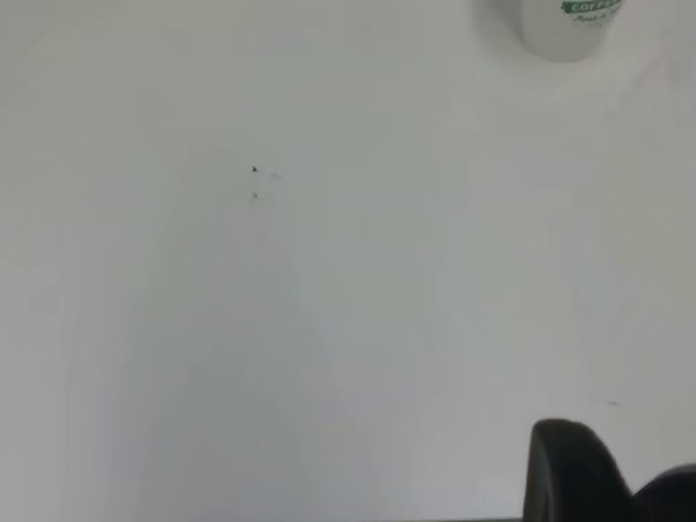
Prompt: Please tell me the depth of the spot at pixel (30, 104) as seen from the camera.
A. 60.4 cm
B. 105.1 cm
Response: A

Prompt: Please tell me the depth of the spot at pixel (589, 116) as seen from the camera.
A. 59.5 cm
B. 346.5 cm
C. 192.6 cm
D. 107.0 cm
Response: A

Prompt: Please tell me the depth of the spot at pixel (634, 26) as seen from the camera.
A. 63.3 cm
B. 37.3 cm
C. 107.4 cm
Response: A

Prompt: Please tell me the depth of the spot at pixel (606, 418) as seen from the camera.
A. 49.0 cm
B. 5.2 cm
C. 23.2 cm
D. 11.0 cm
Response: A

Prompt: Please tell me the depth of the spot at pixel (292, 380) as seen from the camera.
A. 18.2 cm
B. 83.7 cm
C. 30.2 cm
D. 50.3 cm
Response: D

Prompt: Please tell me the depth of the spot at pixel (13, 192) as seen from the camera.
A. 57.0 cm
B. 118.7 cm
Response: A

